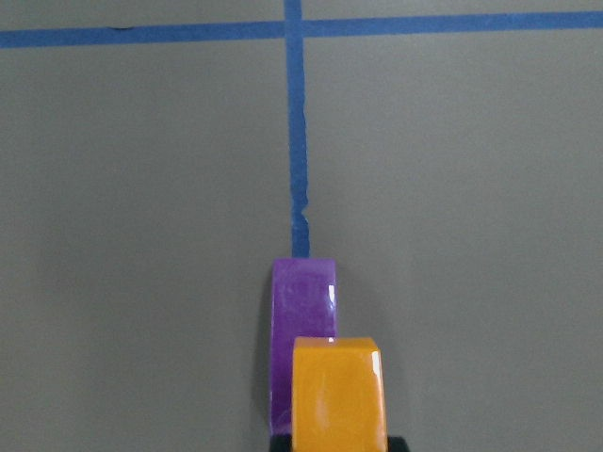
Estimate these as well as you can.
orange (x, y)	column 338, row 392
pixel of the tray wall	Tray wall not visible.
